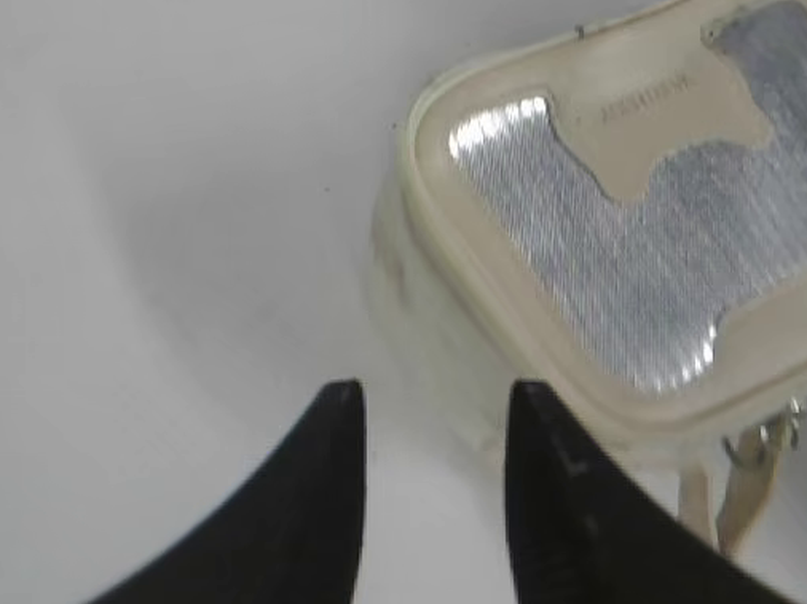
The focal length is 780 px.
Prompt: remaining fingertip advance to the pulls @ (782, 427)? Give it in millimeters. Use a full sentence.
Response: Measured along the approach axis, the fingertips are short of the pulls @ (782, 427) by 204 millimeters.

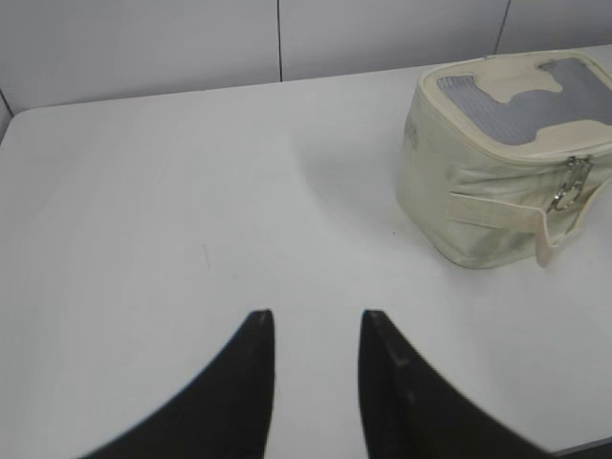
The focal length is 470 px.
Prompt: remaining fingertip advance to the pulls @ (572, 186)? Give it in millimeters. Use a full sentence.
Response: Measured along the approach axis, the fingertips are short of the pulls @ (572, 186) by 267 millimeters.

